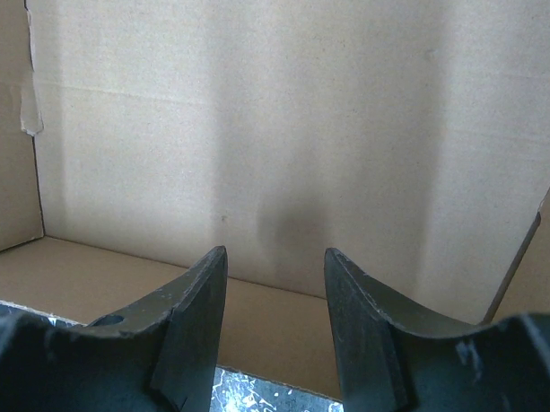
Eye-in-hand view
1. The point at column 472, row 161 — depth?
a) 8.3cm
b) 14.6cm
b
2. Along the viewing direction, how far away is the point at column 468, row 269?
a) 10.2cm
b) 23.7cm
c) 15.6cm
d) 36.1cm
c
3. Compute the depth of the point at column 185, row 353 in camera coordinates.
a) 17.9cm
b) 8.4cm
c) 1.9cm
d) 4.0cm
b
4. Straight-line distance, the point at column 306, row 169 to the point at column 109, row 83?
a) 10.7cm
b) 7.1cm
a
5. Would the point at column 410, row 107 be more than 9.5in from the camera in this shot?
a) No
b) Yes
a
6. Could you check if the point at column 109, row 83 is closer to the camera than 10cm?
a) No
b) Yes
a
